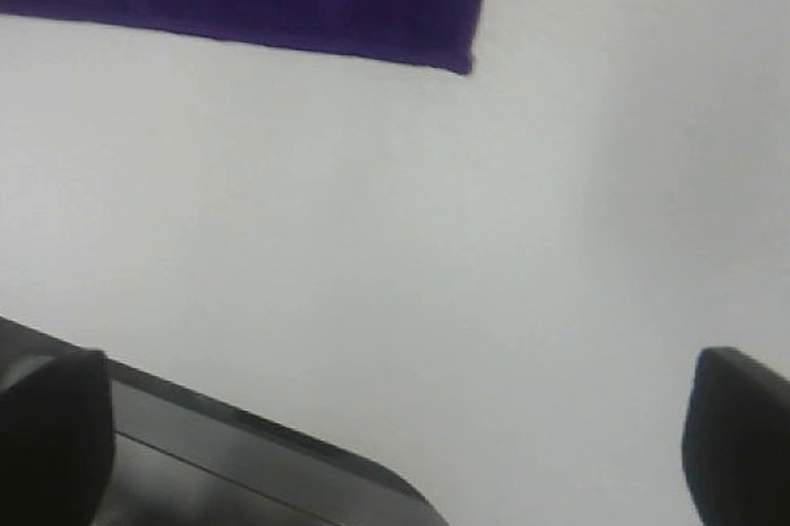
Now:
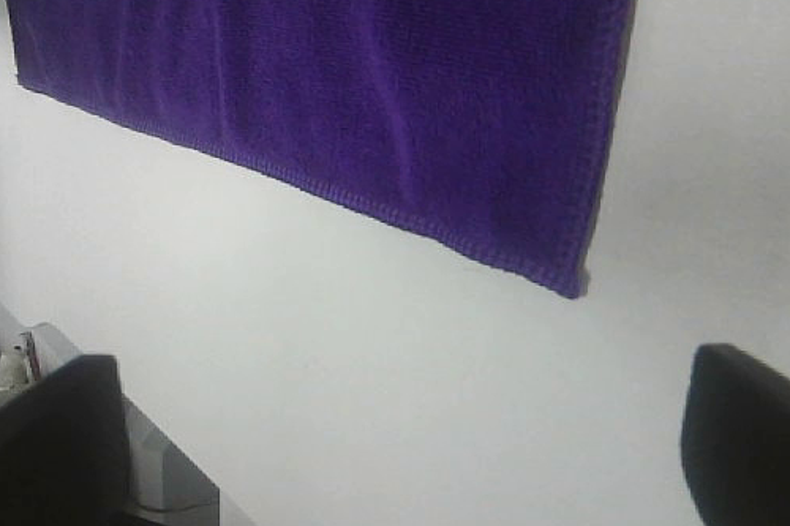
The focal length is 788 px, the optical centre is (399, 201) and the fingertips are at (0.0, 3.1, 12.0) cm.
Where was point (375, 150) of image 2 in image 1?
out of view
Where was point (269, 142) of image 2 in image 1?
[185, 3]
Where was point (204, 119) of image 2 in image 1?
out of view
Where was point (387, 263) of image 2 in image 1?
[308, 82]
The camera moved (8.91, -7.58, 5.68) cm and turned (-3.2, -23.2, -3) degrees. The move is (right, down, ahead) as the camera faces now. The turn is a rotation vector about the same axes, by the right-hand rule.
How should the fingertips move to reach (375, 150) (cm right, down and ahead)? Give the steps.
Same point in image 1: out of view, so can't triangulate
Depth ≈ 21.5 cm
Right of the camera = (x − centre x) × depth ÷ focal length = (375 − 399) × 21.5 ÷ 788 = -0.7 cm
Down from the camera = (y − centre y) × depth ÷ focal length = (150 − 201) × 21.5 ÷ 788 = -1.4 cm
From the fingertips = (right, down, depth) − fingertips = (-0.7, -1.4, 21.5) − (0.0, 3.1, 12.0) = (-0.7, -4.5, 9.5) cm
Between the fingers? no
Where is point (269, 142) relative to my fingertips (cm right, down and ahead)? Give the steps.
Same point in image 1: (185, 3)
Lens distortion: small
Corrected for the turn = (185, 3) rotated by (3.2, 23.2, 3) degrees = (521, -42)
Disparity in x = 521 − 269 = 252 px
Pixels from centre = 521 − 399 = 122 px
Depth = (focal length × move right − pixels from centre × move ahead) ÷ disparity = (788 × 8.91 − 122 × 5.68) ÷ 252 = (7021.08 − 692.96) ÷ 252 = 6328.12 ÷ 252 = 25.1 cm
Right of the camera = (x − centre x) × depth ÷ focal length = (269 − 399) × 25.1 ÷ 788 = -4.1 cm
Down from the camera = (y − centre y) × depth ÷ focal length = (142 − 201) × 25.1 ÷ 788 = -1.9 cm
From the fingertips = (right, down, depth) − fingertips = (-4.1, -1.9, 25.1) − (0.0, 3.1, 12.0) = (-4.1, -5.0, 13.1) cm
Between the fingers? no
